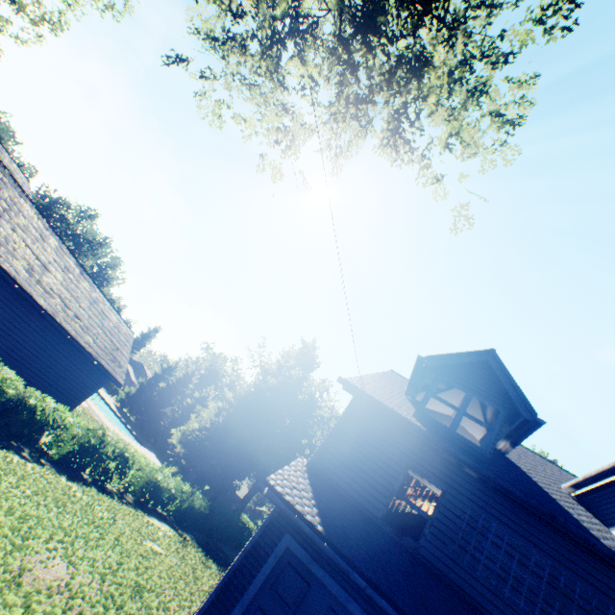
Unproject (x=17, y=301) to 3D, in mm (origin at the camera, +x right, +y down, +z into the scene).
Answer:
(-10843, -234, 11508)

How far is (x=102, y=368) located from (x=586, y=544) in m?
18.1

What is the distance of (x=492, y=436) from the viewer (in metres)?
8.39

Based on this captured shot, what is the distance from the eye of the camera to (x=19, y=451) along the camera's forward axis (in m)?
10.2

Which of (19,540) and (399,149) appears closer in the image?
(19,540)

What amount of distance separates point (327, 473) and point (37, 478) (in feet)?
29.0

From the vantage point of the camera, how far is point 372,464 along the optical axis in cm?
793

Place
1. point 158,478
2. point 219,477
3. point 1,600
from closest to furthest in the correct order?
point 1,600 → point 158,478 → point 219,477

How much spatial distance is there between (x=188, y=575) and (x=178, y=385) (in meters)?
46.7

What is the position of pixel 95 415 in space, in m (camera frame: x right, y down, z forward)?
(-19.06, 9.72, 27.66)

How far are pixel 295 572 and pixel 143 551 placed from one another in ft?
21.0

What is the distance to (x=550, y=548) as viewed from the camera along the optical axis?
6.61m

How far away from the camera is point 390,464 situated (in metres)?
7.90

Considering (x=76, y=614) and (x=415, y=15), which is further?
(x=415, y=15)

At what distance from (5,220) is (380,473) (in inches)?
591

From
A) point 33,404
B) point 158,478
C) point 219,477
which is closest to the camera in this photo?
point 33,404

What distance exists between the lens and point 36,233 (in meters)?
12.4

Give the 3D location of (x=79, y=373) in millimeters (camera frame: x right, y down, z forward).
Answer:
(-10854, 3131, 14625)

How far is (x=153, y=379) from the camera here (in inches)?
2212

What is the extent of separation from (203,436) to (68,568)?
32742mm

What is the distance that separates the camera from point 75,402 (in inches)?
595

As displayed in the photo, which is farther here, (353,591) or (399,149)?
(399,149)

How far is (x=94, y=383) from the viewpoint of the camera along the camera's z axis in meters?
15.5
